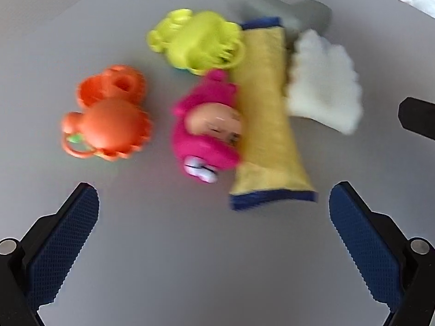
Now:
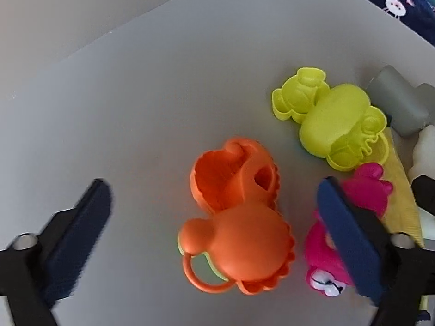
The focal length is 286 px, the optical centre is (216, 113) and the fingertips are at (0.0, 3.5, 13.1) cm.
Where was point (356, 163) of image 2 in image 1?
[212, 67]
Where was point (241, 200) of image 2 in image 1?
[105, 97]
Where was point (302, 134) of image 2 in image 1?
[168, 56]
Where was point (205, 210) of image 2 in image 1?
[86, 111]
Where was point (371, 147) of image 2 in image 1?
[231, 54]
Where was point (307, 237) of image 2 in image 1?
[173, 128]
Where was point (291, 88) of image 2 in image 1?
[164, 28]
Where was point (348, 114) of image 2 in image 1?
[196, 30]
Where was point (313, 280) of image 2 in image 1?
[187, 166]
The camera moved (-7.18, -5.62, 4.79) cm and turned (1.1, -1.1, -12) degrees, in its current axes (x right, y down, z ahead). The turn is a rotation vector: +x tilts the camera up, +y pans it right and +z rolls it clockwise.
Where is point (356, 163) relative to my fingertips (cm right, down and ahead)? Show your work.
Match in image 1: (212, 67)
Lens distortion: too large to triangulate
Estimated depth: about 15.1 cm
Right of the camera: about 8.2 cm
Down from the camera: about 2.9 cm
From the fingertips = (right, down, depth) - fingertips = (8.2, 2.9, 15.1) - (0.0, 3.5, 13.1) = (8.2, -0.6, 2.0) cm
Would the fingertips close on that exact spot? no
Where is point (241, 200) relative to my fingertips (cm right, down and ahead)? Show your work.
Match in image 1: (105, 97)
Lens distortion: small
With the camera's turn undone = (105, 97) rotated by (-1.1, 1.1, 12) degrees = (117, 81)
Parallax in x = 117 - 241 = -124 px
Pixels from centre = 117 - 216 = -99 px
Depth = (focal length * move right - pixels from centre * move ahead) / parallax = (286 * (-7.18) - (-99) * 4.79) / (-124) = (-2053.48 - (-474.21)) / (-124) = -1579.27 / (-124) = 12.7 cm
Right of the camera: about 1.2 cm
Down from the camera: about 4.0 cm
From the fingertips = (right, down, depth) - fingertips = (1.2, 4.0, 12.7) - (0.0, 3.5, 13.1) = (1.2, 0.5, -0.4) cm
Would the fingertips close on that exact spot? yes
